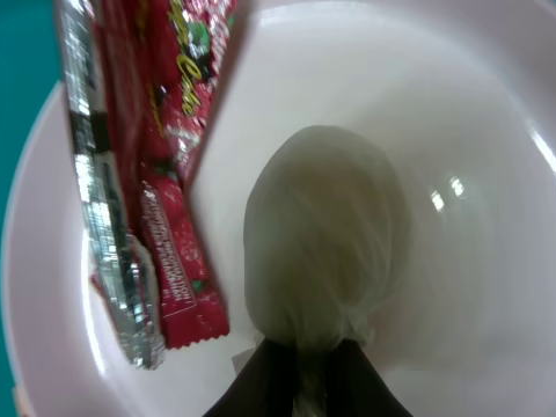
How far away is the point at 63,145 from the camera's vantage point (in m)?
0.130

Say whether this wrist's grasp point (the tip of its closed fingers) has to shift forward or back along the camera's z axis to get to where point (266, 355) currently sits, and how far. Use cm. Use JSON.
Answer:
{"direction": "back", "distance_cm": 1.9}

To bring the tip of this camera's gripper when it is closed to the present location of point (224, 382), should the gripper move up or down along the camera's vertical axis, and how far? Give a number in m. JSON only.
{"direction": "down", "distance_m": 0.021}

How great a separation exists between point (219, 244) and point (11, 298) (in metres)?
0.070

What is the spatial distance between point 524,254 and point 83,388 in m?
0.141

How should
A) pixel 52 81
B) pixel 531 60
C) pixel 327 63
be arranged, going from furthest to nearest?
pixel 52 81, pixel 327 63, pixel 531 60

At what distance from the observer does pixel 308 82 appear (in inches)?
4.69

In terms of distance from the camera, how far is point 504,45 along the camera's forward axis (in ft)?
0.296

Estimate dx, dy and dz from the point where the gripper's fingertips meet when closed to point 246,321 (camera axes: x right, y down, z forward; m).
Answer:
(-0.018, 0.002, 0.027)

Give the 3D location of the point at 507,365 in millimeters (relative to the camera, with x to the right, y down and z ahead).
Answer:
(63, 43, 97)

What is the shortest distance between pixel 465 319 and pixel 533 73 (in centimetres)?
6.8

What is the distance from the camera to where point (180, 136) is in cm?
11.8

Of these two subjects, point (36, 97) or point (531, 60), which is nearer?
point (531, 60)

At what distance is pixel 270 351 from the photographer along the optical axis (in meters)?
0.077

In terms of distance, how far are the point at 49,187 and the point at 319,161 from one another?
0.295 ft

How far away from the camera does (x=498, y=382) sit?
97 mm

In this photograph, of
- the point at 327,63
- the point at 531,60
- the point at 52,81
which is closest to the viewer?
the point at 531,60

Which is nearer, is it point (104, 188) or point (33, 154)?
point (104, 188)

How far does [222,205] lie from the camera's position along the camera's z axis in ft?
0.410

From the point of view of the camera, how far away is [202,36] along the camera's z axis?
113 mm

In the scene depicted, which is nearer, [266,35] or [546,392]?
[546,392]

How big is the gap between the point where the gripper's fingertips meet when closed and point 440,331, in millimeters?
41

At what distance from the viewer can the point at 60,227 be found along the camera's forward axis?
5.17 inches

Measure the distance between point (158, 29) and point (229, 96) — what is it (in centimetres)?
2.8

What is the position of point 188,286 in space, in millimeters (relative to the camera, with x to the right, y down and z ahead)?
(-28, 24, 120)

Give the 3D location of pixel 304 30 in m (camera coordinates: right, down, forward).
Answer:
(0.008, -0.056, 0.117)

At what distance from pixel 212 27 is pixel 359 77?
0.152 ft
